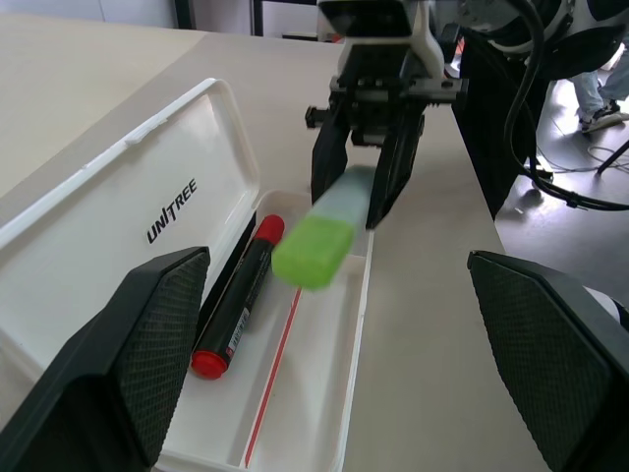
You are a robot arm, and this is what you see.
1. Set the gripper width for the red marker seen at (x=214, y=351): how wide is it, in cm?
1.7 cm.
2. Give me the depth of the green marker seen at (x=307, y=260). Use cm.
14.8 cm.
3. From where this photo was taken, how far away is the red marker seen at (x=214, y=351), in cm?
18.3 cm.
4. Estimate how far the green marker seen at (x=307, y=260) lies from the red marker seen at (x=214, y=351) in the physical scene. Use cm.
7.2 cm.
